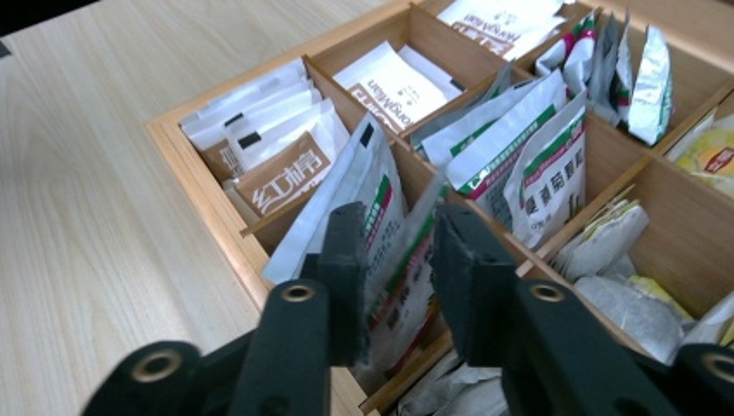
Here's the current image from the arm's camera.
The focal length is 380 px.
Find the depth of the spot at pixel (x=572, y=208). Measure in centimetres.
16.3
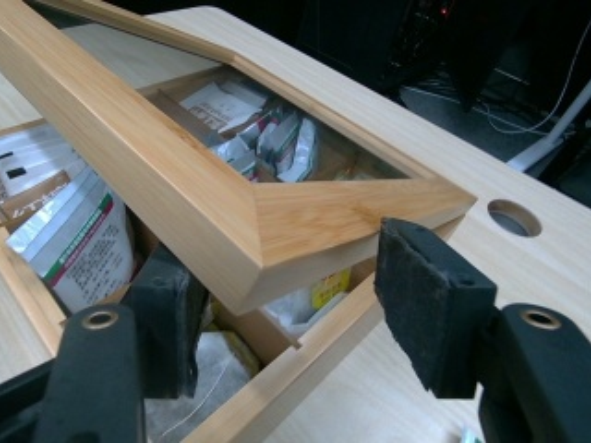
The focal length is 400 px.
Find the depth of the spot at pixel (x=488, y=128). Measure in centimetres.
188.5
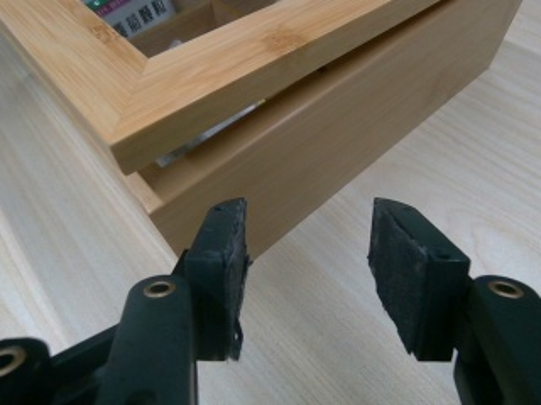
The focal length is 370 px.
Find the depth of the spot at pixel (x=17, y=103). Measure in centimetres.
25.4
